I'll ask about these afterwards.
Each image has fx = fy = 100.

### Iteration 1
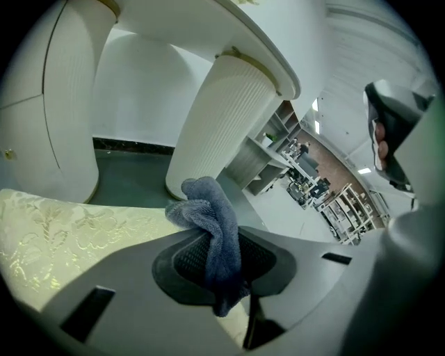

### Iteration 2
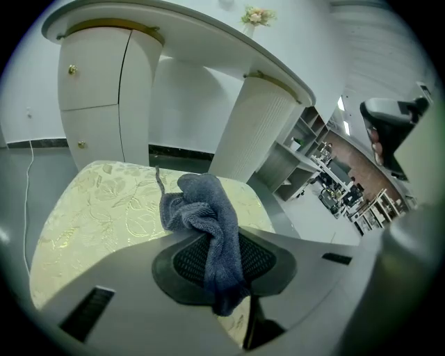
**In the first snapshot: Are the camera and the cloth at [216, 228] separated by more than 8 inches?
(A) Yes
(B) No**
B

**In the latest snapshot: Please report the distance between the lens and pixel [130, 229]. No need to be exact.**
3 inches

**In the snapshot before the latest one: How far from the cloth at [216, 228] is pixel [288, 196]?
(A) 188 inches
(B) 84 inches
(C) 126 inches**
C

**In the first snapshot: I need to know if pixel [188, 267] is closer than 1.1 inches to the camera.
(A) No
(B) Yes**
A

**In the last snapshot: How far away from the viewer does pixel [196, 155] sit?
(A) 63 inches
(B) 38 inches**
B

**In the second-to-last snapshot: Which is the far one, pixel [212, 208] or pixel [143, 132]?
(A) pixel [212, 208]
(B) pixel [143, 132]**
B

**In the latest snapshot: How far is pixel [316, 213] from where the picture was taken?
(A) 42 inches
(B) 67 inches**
B

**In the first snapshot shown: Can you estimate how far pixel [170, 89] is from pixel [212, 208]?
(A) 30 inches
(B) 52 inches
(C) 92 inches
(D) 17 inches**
A

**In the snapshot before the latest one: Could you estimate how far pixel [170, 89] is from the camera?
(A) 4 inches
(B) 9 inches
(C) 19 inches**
C

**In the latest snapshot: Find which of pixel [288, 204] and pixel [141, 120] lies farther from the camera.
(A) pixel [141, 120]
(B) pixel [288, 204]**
B

